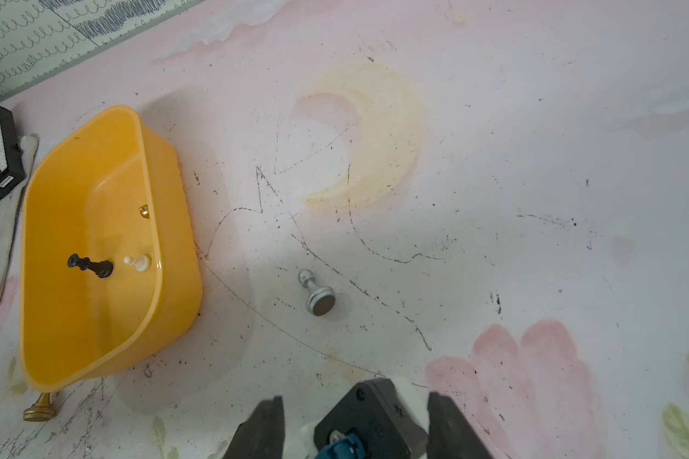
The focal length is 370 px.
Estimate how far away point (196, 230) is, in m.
0.383
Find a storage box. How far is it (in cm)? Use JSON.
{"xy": [58, 207], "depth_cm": 41.7}
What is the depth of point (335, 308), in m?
0.305
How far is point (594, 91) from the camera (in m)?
0.284
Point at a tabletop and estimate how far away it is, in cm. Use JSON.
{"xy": [568, 173], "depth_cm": 27.3}
